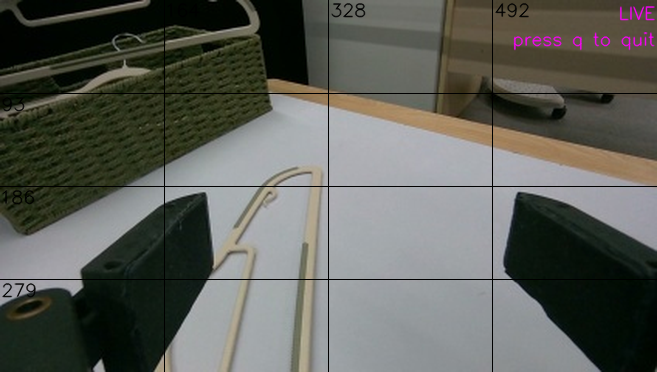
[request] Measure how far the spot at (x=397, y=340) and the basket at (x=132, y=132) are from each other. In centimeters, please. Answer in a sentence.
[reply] The actual distance between the spot at (x=397, y=340) and the basket at (x=132, y=132) is close to 38.2 cm.
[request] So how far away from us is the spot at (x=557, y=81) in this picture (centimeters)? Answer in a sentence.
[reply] The z-distance from the camera to the spot at (x=557, y=81) is 122.5 cm.
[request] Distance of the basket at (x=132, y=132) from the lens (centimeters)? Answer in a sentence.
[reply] The depth of the basket at (x=132, y=132) is 41.4 cm.
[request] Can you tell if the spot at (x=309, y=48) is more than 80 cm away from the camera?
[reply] yep
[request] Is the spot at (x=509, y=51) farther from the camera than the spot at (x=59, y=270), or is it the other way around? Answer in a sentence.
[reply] Of the spot at (x=509, y=51) and the spot at (x=59, y=270), the one sitting further away is the spot at (x=509, y=51).
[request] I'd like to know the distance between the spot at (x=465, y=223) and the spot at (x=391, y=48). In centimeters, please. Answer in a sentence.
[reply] Between the spot at (x=465, y=223) and the spot at (x=391, y=48), the distance is 137.3 cm.
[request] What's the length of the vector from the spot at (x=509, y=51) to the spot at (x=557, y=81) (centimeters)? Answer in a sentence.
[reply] distance from the spot at (x=509, y=51) to the spot at (x=557, y=81) is roughly 20.3 cm
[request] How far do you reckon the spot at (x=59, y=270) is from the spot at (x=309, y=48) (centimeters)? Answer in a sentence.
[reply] The 3D distance between the spot at (x=59, y=270) and the spot at (x=309, y=48) comes to 165.4 cm.
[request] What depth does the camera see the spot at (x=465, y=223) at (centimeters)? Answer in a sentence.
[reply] In camera coordinates, the spot at (x=465, y=223) has a depth of 32.1 cm.
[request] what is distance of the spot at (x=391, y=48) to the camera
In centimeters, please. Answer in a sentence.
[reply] The spot at (x=391, y=48) has a depth from the camera of 151.8 cm.
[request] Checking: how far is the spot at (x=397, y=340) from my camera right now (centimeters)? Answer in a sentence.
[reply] The range from the camera to the spot at (x=397, y=340) is 23.7 cm.
